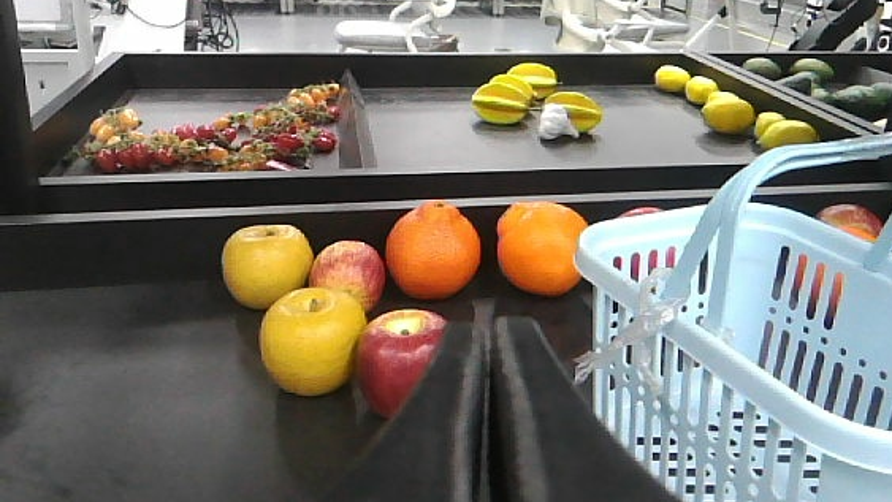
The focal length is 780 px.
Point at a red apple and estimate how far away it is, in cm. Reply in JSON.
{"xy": [400, 341], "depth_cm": 56.8}
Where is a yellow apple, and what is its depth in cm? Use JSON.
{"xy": [265, 257], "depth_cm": 71.0}
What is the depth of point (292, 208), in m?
0.80
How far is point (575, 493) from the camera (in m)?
0.07
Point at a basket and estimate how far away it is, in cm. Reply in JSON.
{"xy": [797, 433], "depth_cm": 35.1}
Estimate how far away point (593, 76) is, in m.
1.66
